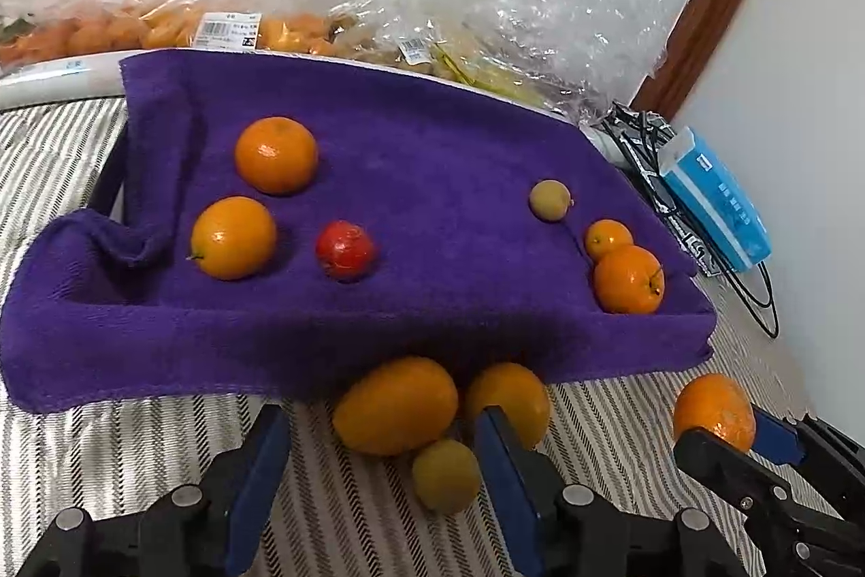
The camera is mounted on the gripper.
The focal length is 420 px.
Query: With the purple towel near column 423, row 160 as the goal, is the required motion of the tiny orange near column 608, row 238 to the left or to the right in the image?
Result: Left.
Query: For the little green fruit near column 550, row 199, the stationary target, which direction must the little red fruit near column 345, row 251 be moved horizontally in the image?
Result: Right.
Query: Imagine someone sliding the little red fruit near column 345, row 251 over to the blue box near column 713, row 206. Right or left, in the image?
Result: Right.
Query: Does sliding the small green fruit near column 444, row 474 across to the stem near column 654, row 285 bring it closer to the camera or take it farther from the camera?
Result: Farther.
Query: Tell me whether the little red fruit near column 345, row 251 has to head closer to the camera or farther from the camera to reach the purple towel near column 423, row 160.
Result: Farther.
Query: Is the gripper opening of 5 centimeters wide enough to fit around the little red fruit near column 345, row 251?
Result: Yes.
Query: With respect to the image's vertical axis, is the small green fruit near column 444, row 474 displaced down or up from the blue box near column 713, row 206?
Result: Down.
